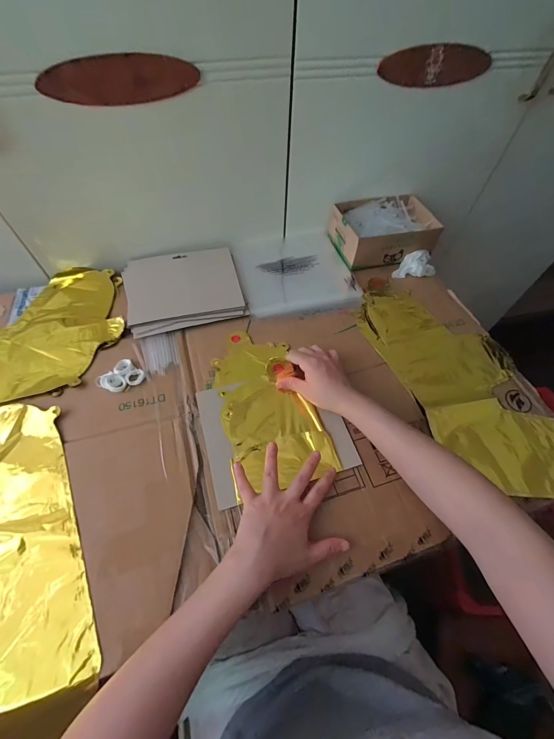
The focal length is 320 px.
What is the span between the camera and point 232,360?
0.49 m

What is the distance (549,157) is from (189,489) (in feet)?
3.58

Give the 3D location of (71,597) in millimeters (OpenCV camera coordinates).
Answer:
(-216, 240, 342)

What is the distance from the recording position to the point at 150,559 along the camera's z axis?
1.186 feet

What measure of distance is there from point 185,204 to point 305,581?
0.68m

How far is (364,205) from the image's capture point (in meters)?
0.64

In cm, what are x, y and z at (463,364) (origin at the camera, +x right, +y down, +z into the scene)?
(30.6, -1.0, 51.2)

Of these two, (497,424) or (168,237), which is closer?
(497,424)

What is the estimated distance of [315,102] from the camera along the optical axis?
20.84 inches

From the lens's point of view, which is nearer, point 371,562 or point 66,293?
point 371,562

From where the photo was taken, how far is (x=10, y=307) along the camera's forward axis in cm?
55.5

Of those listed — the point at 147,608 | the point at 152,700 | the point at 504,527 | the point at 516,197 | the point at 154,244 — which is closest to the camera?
the point at 152,700

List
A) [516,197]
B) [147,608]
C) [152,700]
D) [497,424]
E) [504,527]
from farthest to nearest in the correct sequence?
[516,197] > [497,424] > [147,608] > [504,527] > [152,700]

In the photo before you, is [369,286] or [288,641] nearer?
[288,641]

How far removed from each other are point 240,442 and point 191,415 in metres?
0.08

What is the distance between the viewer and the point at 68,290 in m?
0.58

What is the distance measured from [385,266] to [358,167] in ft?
0.65

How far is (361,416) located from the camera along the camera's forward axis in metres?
0.41

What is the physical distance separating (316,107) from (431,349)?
1.509 ft

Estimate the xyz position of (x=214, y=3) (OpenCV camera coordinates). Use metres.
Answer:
(-0.158, -0.935, 0.786)

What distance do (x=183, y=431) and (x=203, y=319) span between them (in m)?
0.20

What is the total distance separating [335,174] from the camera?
606mm

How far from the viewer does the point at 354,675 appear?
0.37 metres
